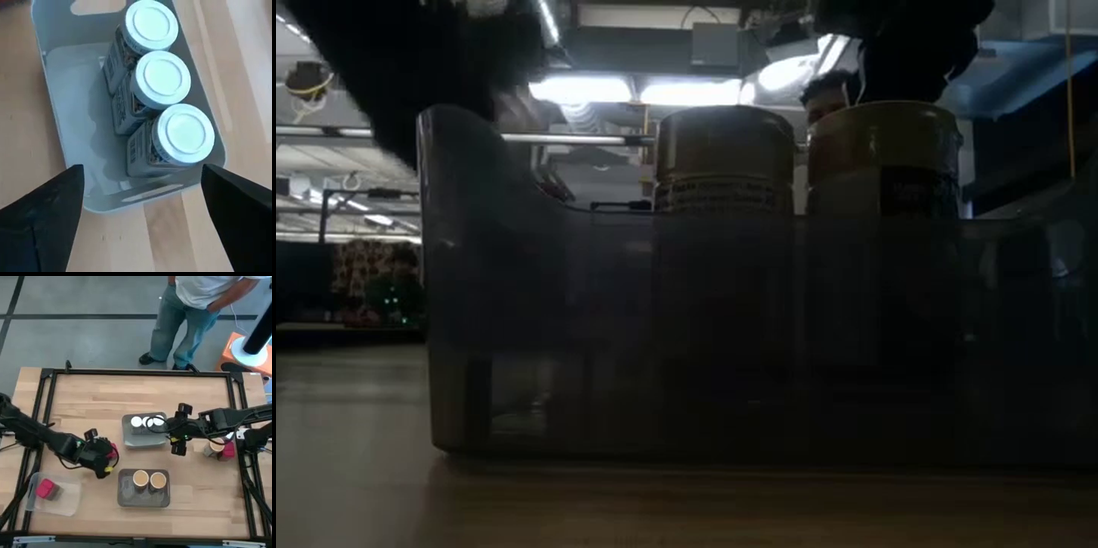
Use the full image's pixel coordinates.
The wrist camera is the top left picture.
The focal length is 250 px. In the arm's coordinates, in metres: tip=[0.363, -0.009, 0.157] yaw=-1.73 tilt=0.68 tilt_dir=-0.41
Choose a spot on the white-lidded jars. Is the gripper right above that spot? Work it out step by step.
White-lidded jars: pixel (164, 79)
Spot straight below the gripper: (99, 197)
Offset right in the picture ≈ 0.033 m
Offset up in the picture ≈ 0.080 m
Picture right, in the arm's axes = (cos(yaw), sin(yaw)) = (cos(-1.73), sin(-1.73)) = (-0.159, -0.987)
Picture up, in the arm's axes = (-sin(yaw), cos(yaw)) = (0.987, -0.159)
Move = offset right × picture right + offset up × picture up = 0.033 × (-0.159, -0.987) + 0.080 × (0.987, -0.159) = (0.074, -0.045) m
Goal = tip + move = (0.363, -0.009) + (0.074, -0.045) = (0.437, -0.054) m
Length of the move = √(0.074² + (-0.045)²) = 0.087 m
Lined up (within 0.02 m)? 0.087 ≥ 0.02, so no
